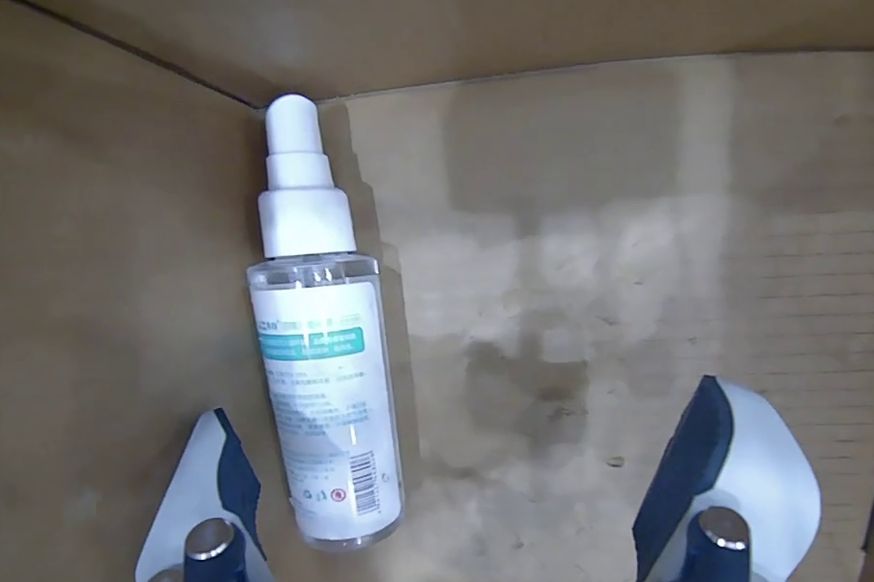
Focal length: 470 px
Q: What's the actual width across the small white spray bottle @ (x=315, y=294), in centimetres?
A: 3.9 cm
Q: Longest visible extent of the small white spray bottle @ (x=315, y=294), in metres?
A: 0.150 m
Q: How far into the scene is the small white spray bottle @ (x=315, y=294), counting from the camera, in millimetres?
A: 140 mm
